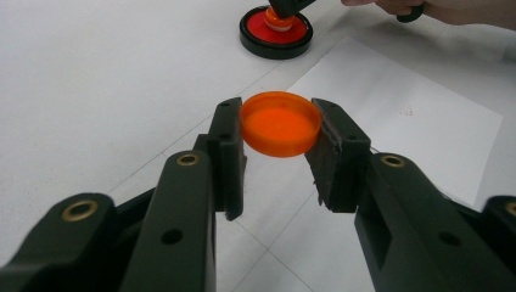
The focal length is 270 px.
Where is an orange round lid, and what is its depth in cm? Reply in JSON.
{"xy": [280, 118], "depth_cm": 10.7}
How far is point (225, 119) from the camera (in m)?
0.094
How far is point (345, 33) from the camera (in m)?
0.270
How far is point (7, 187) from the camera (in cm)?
15.4
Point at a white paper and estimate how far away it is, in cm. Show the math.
Location: (424, 124)
Edge pixels: (309, 71), (486, 161)
Size in the image = √((486 − 309)² + (161 − 71)²) = 199 px
Actual size ≈ 15.0 cm
Distance from the camera = focal length × actual size ÷ size in the image = 270 × 15.0 ÷ 199 = 20.4 cm
